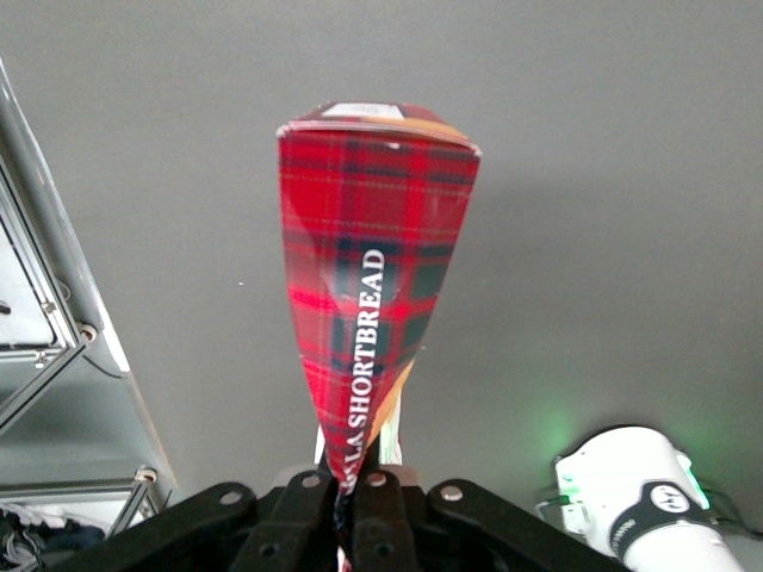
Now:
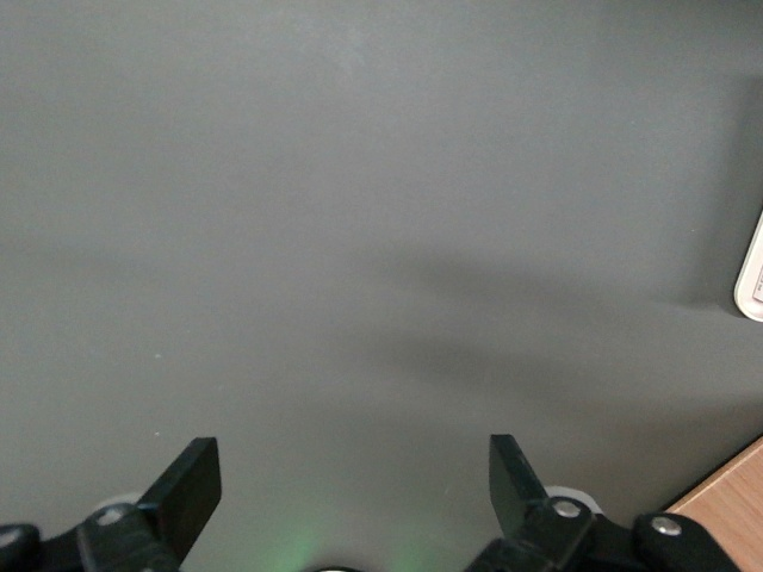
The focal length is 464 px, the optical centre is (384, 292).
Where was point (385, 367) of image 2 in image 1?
[654, 206]
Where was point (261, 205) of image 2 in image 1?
[510, 65]
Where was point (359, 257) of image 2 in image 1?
[621, 92]
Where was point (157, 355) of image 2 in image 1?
hidden
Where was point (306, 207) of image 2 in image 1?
[561, 52]
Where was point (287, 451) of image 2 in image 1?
[556, 323]
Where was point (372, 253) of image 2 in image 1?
[636, 82]
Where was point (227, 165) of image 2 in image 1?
[469, 30]
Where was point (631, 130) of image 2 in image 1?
out of view
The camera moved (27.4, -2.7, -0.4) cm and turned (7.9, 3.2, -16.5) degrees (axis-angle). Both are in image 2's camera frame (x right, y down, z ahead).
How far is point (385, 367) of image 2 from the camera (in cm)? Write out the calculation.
In image 1: (654, 206)
Lens distortion: small
With the camera's turn undone = (654, 206) rotated by (-7.9, -3.2, 16.5) degrees = (623, 345)
Shift in x = 623 - 385 = 238 px
Pixels from centre = 623 - 384 = 239 px
Depth = (focal length · move right - pixels from centre · move ahead) / shift = (464 · 27.4 - 239 · (-0.4)) / 238 = (12713.6 - (-95.6)) / 238 = 12809.2 / 238 = 53.8 cm
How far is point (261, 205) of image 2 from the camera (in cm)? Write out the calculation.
In image 1: (510, 65)
Lens distortion: small
With the camera's turn undone = (510, 65) rotated by (-7.9, -3.2, 16.5) degrees = (524, 180)
Shift in x = 524 - 261 = 263 px
Pixels from centre = 524 - 384 = 140 px
Depth = (focal length · move right - pixels from centre · move ahead) / shift = (464 · 27.4 - 140 · (-0.4)) / 263 = (12713.6 - (-56)) / 263 = 12769.6 / 263 = 48.6 cm
